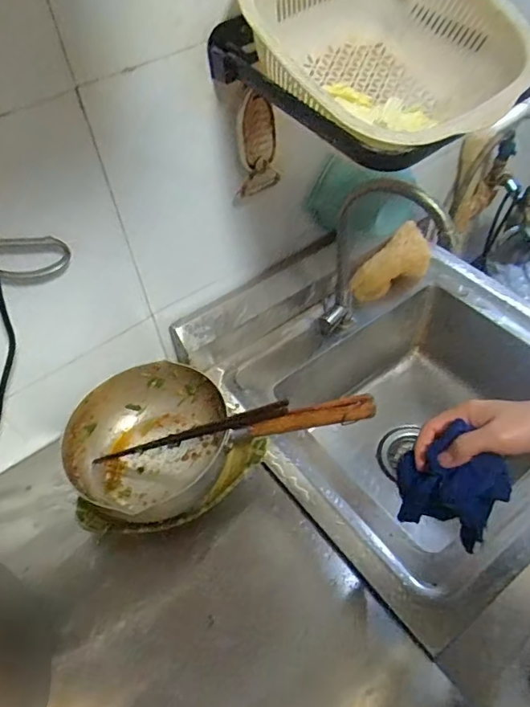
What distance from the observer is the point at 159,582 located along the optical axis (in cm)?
60.2

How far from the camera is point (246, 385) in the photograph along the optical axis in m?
0.758

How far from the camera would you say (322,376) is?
924mm

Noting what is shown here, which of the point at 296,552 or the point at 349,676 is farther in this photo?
the point at 296,552

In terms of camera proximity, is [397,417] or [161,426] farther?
[397,417]

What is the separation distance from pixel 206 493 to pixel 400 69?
536 millimetres

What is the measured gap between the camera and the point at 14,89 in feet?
1.479

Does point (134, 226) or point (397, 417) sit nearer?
point (134, 226)

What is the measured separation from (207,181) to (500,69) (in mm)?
322

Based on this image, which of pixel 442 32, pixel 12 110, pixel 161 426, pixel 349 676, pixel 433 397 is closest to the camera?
pixel 12 110

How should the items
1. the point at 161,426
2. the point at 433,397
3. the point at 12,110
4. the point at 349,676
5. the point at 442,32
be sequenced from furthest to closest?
the point at 433,397 → the point at 161,426 → the point at 442,32 → the point at 349,676 → the point at 12,110

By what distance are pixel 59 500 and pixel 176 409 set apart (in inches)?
7.24

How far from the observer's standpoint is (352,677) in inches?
20.75

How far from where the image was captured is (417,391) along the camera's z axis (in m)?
0.923

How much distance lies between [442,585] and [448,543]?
4.6 centimetres

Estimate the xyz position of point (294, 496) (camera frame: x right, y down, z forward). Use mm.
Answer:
(36, 174, 645)

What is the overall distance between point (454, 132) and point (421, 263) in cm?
41.1

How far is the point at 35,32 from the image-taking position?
1.420ft

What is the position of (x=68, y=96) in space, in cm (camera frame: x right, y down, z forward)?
(-17.9, -23.4, 48.2)

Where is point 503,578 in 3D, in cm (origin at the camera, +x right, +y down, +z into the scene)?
(25.6, 24.1, 56.6)

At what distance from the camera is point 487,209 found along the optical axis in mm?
1008

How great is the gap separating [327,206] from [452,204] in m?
0.361

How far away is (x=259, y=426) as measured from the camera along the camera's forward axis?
0.601m
